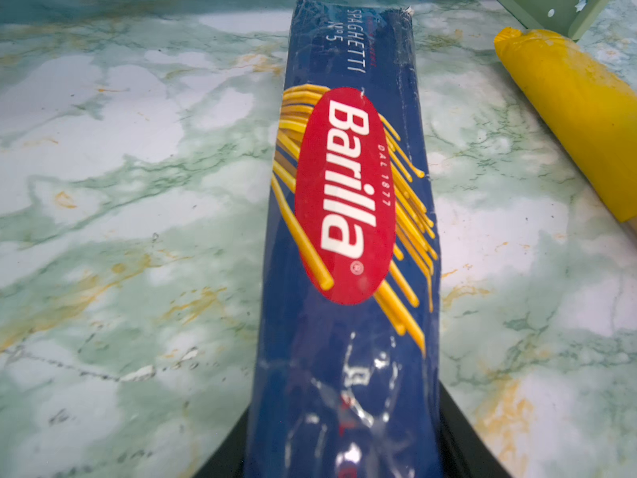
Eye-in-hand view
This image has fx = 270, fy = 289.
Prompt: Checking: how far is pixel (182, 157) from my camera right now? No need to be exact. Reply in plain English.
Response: Around 15 centimetres.

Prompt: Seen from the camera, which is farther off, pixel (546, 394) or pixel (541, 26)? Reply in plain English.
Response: Pixel (541, 26) is more distant.

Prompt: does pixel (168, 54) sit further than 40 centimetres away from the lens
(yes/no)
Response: no

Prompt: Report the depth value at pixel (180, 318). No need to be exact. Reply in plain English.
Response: Depth: 12 centimetres.

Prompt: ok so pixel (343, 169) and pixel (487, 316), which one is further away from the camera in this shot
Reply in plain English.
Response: Pixel (487, 316) is further away.

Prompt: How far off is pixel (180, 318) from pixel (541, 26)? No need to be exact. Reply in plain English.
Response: About 36 centimetres.

